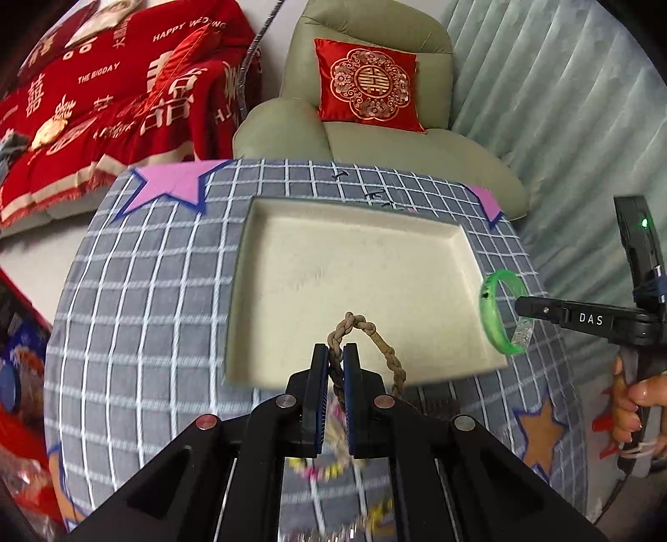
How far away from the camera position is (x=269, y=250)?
0.921 ft

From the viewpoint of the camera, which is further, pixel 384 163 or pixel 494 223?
pixel 384 163

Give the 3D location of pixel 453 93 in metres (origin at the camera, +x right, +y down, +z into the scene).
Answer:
(0.576, -0.949, 0.911)

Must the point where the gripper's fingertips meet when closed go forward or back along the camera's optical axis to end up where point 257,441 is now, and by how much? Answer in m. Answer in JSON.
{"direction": "back", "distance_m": 0.074}

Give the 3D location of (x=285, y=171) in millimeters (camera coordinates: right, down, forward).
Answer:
(-80, -178, 370)

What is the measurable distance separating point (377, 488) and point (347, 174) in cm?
42.4

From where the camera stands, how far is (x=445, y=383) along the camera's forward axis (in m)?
0.244

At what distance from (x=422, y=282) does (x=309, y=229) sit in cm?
15.4

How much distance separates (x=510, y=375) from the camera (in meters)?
0.264

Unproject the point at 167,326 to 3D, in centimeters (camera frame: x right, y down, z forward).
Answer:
(-16.7, 4.1, 21.2)

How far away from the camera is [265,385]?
0.682ft

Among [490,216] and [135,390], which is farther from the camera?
[490,216]

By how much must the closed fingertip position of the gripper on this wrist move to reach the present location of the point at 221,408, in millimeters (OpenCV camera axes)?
(-99, 72, 58)

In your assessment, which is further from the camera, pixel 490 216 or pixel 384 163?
pixel 384 163

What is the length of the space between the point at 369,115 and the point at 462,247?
691 millimetres

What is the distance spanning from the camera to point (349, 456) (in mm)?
189

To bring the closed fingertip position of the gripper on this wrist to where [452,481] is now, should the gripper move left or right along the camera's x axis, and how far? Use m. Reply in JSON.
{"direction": "right", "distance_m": 0.030}

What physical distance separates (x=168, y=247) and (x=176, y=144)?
571mm

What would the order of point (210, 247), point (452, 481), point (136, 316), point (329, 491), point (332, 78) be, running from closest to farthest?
point (452, 481), point (329, 491), point (136, 316), point (210, 247), point (332, 78)

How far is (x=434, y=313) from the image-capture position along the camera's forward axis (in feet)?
0.930

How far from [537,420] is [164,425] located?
1.435 feet

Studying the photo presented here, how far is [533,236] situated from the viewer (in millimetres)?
736

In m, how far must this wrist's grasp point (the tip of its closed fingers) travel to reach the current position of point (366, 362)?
0.118

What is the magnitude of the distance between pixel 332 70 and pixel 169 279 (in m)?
0.882

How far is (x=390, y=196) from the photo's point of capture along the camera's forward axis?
38.5 cm

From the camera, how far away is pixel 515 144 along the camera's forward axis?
0.761 metres

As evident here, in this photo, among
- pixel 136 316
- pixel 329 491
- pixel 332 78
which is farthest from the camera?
pixel 332 78
